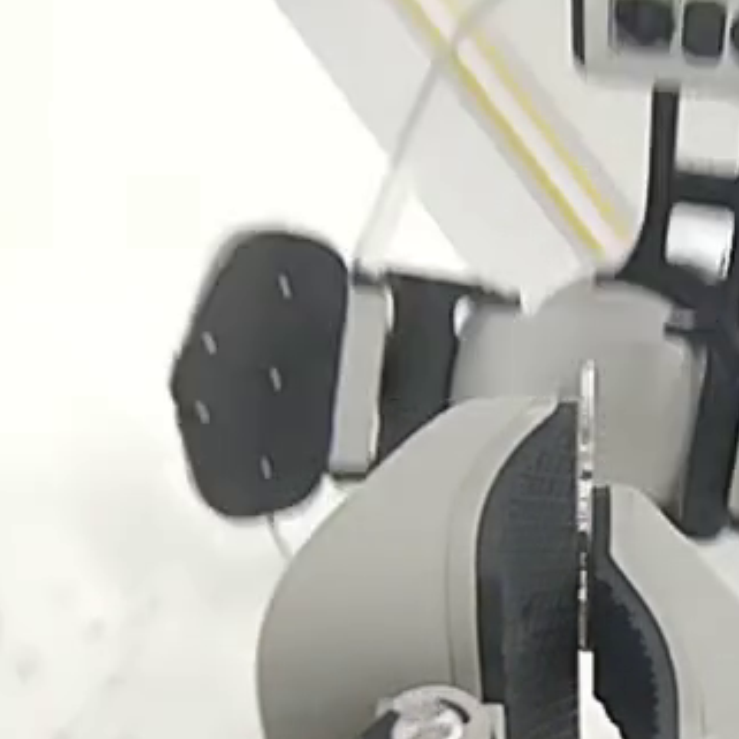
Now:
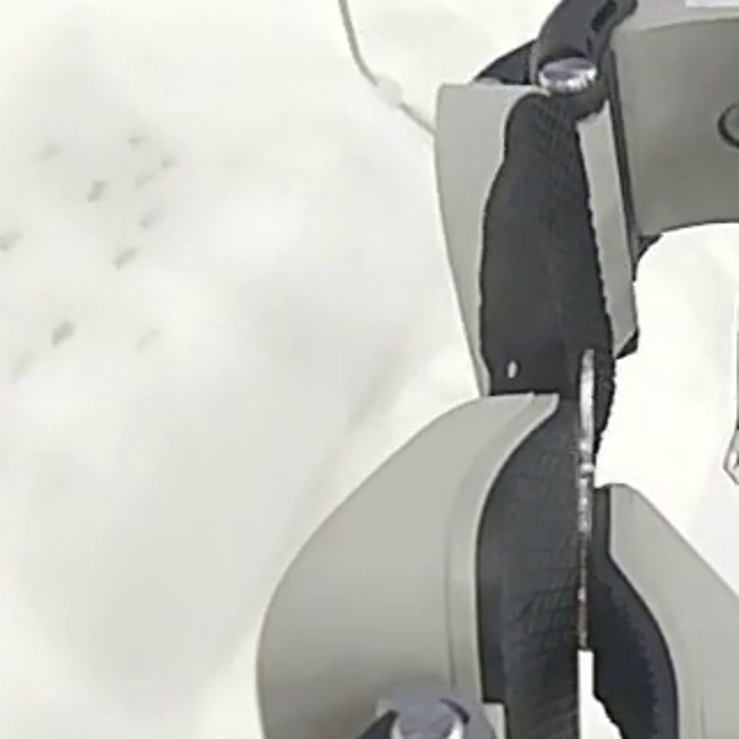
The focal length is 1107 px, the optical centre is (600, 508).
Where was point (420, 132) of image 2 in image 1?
hidden
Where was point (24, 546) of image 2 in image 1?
out of view
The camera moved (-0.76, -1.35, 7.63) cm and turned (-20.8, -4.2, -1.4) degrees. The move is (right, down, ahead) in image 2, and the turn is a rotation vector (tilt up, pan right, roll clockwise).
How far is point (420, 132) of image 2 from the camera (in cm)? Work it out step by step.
Match in image 1: hidden, so can't triangulate
Depth ≈ 39.7 cm
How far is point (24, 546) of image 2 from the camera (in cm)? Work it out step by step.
Match in image 1: out of view, so can't triangulate
Depth ≈ 24.7 cm
